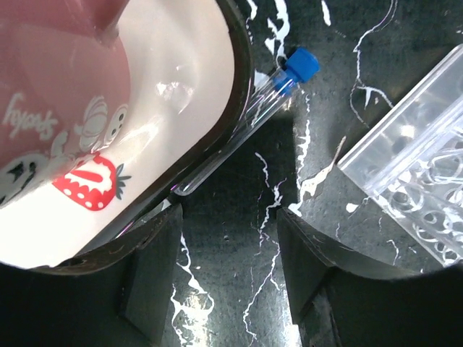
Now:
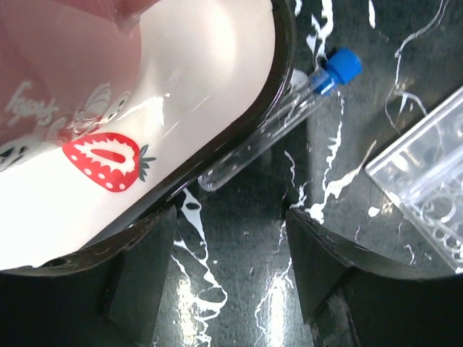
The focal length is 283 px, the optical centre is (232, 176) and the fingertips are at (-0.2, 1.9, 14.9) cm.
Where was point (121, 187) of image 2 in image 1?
[99, 206]
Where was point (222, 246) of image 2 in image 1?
[203, 252]
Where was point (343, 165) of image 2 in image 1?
[316, 162]
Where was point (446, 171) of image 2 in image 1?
[413, 162]
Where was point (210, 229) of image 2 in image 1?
[190, 235]
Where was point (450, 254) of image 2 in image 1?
[432, 245]
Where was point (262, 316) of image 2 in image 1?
[251, 320]
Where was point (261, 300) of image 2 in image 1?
[248, 304]
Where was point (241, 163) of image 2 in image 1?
[213, 167]
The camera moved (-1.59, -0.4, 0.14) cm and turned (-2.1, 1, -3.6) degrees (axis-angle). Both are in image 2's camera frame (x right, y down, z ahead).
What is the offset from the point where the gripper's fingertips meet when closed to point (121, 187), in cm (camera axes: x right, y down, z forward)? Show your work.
Match in image 1: (99, 206)
Lens distortion: small
Without the rotation = (99, 206) rotated by (2.1, -1, 3.6) degrees = (92, 187)
Disparity in x = 92 − 121 = -29 px
Pixels from centre = 92 − 232 = -140 px
Depth = (focal length × move right − pixels from centre × move ahead) ÷ disparity = (283 × (-1.59) − (-140) × 0.14) ÷ (-29) = (-449.97 − (-19.6)) ÷ (-29) = -430.37 ÷ (-29) = 14.8 cm
Right of the camera = (x − centre x) × depth ÷ focal length = (121 − 232) × 14.8 ÷ 283 = -5.8 cm
Down from the camera = (y − centre y) × depth ÷ focal length = (187 − 176) × 14.8 ÷ 283 = 0.6 cm
From the fingertips = (right, down, depth) − fingertips = (-5.8, 0.6, 14.8) − (-0.2, 1.9, 14.9) = (-5.6, -1.3, -0.1) cm
Between the fingers? no
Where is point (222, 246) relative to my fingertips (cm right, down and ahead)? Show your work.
Match in image 1: (203, 252)
Lens distortion: small
Without the rotation = (203, 252) rotated by (2.1, -1, 3.6) degrees = (194, 239)
Disparity in x = 194 − 222 = -28 px
Pixels from centre = 194 − 232 = -38 px
Depth = (focal length × move right − pixels from centre × move ahead) ÷ disparity = (283 × (-1.59) − (-38) × 0.14) ÷ (-28) = (-449.97 − (-5.32)) ÷ (-28) = -444.65 ÷ (-28) = 15.9 cm
Right of the camera = (x − centre x) × depth ÷ focal length = (222 − 232) × 15.9 ÷ 283 = -0.6 cm
Down from the camera = (y − centre y) × depth ÷ focal length = (246 − 176) × 15.9 ÷ 283 = 3.9 cm
From the fingertips = (right, down, depth) − fingertips = (-0.6, 3.9, 15.9) − (-0.2, 1.9, 14.9) = (-0.4, 2.0, 1.0) cm
Between the fingers? no
